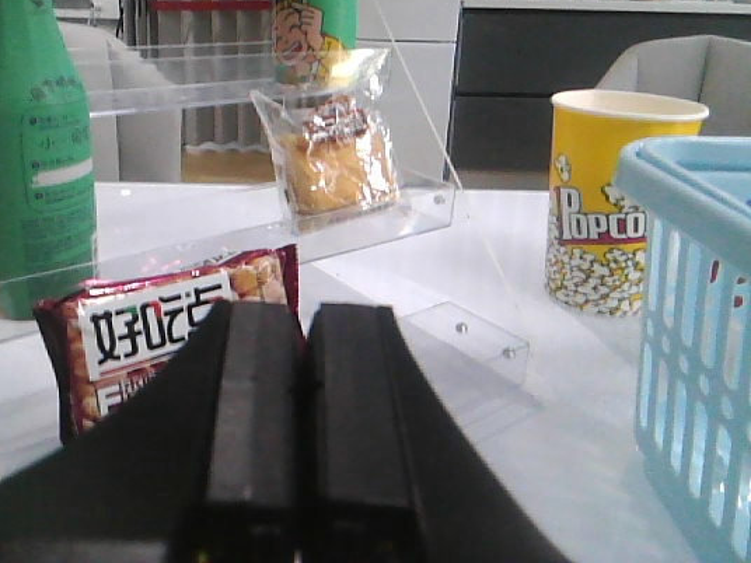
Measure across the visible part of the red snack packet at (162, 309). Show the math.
Real size ≈ 12.5 cm
Opposite edges: (54, 371), (267, 249)
Size in pixels = √((267 − 54)² + (371 − 249)²) = 245 px
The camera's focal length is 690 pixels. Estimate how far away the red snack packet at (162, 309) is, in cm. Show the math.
Depth = focal length × real size / size in pixels = 690 × 12.5 / 245 = 35.2 cm
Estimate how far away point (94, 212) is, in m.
0.374
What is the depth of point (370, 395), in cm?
8.7
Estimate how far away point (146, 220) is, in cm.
79.4
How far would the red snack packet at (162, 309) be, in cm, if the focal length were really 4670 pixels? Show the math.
Depth = focal length × real size / size in pixels = 4670 × 12.5 / 245 = 238.3 cm
